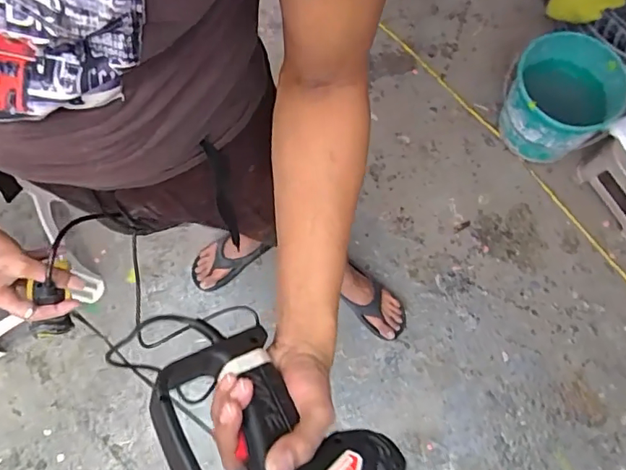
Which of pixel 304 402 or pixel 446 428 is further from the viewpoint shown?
pixel 446 428

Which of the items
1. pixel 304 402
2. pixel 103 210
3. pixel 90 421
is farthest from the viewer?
pixel 90 421

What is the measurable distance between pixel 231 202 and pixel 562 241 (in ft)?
3.505

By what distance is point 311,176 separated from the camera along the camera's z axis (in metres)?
0.432

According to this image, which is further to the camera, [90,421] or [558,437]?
[90,421]

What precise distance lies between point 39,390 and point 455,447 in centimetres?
111.1

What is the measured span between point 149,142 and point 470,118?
1.277 m

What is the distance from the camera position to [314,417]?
37.4cm

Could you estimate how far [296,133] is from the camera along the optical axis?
0.434 meters

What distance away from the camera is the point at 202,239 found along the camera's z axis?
56.56 inches

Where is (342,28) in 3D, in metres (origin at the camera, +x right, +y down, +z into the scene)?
(0.021, -0.144, 0.353)

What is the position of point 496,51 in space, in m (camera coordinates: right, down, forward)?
(0.572, -0.572, 1.539)

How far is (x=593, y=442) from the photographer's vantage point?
1.227 metres

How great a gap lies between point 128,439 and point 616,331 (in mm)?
1314

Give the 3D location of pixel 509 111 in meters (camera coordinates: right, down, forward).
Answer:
(0.547, -0.342, 1.365)

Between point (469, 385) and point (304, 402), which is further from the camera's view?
point (469, 385)

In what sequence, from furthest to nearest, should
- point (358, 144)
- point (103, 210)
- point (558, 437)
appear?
point (558, 437), point (103, 210), point (358, 144)

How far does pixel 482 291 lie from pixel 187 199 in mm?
983

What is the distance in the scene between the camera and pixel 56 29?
0.954 feet

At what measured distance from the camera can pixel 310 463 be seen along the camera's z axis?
0.351 meters

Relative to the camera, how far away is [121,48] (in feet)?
1.073

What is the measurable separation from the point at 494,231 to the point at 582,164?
338 mm

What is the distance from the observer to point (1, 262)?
1.827 feet
